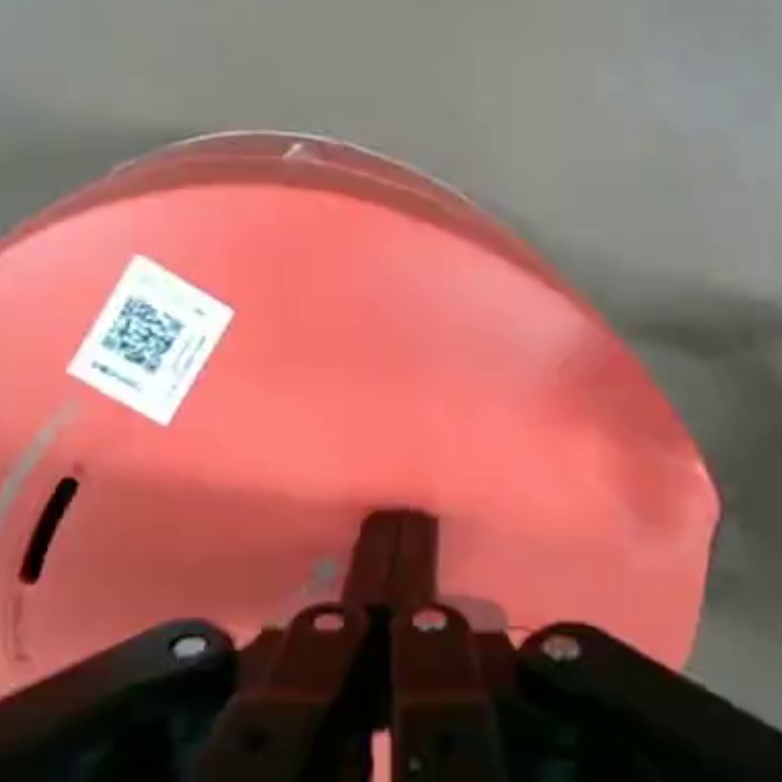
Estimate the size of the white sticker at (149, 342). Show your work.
Actual size ~ 2.5 cm
Endpoints: (115, 399), (185, 283)
Size in the image = sqrt((185 - 115)**2 + (399 - 283)**2) = 135 px
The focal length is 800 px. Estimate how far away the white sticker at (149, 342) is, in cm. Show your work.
Depth = focal length * actual size / size in the image = 800 * 2.5 / 135 = 14.8 cm
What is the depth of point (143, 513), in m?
0.15
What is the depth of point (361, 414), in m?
0.15
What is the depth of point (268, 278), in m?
0.15
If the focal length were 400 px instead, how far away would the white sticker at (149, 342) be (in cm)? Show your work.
Depth = focal length * actual size / size in the image = 400 * 2.5 / 135 = 7.4 cm
